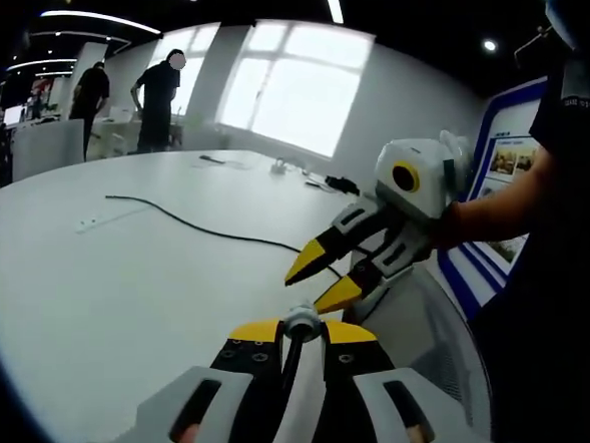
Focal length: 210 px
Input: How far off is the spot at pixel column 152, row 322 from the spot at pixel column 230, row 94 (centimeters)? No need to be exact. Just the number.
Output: 316
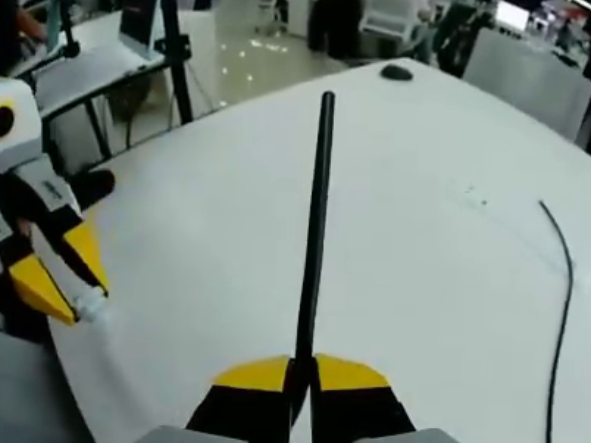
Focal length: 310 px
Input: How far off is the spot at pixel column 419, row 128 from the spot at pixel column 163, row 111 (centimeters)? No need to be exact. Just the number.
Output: 194
